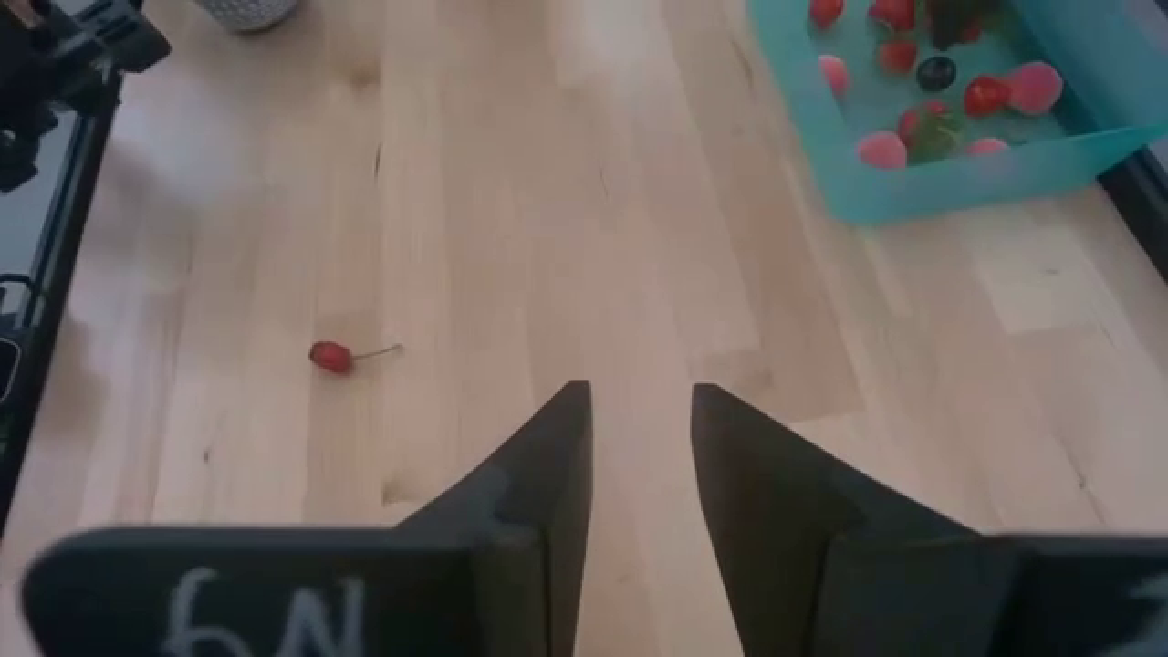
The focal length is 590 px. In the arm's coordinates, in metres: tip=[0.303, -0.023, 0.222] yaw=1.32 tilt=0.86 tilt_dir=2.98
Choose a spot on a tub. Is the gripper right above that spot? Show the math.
Tub: at (949, 110)
Going straight down, the gripper lands at: (642, 570)
Offset right in the picture ≈ 0.226 m
Offset up in the picture ≈ 0.293 m
Picture right, in the arm's axes = (cos(yaw), sin(yaw)) = (cos(1.32), sin(1.32)) = (0.248, 0.969)
Picture up, in the arm's axes = (-sin(yaw), cos(yaw)) = (-0.969, 0.248)
Move = offset right × picture right + offset up × picture up = 0.226 × (0.248, 0.969) + 0.293 × (-0.969, 0.248) = (-0.228, 0.292) m
New position = tip + move = (0.303, -0.023) + (-0.228, 0.292) = (0.075, 0.269) m
Length of the move = √((-0.228)² + 0.292²) = 0.370 m
Lined up (within 0.02 m)? 0.370 ≥ 0.02, so no
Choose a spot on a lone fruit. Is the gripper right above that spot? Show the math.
Lone fruit: at (331, 356)
Going straight down, the gripper lands at: (642, 570)
Offset right in the picture ≈ -0.182 m
Offset up in the picture ≈ 0.119 m
Picture right, in the arm's axes = (cos(yaw), sin(yaw)) = (cos(1.32), sin(1.32)) = (0.248, 0.969)
Picture up, in the arm's axes = (-sin(yaw), cos(yaw)) = (-0.969, 0.248)
Move = offset right × picture right + offset up × picture up = -0.182 × (0.248, 0.969) + 0.119 × (-0.969, 0.248) = (-0.160, -0.147) m
New position = tip + move = (0.303, -0.023) + (-0.160, -0.147) = (0.143, -0.170) m
Length of the move = √((-0.160)² + (-0.147)²) = 0.217 m
Lined up (within 0.02 m)? 0.217 ≥ 0.02, so no
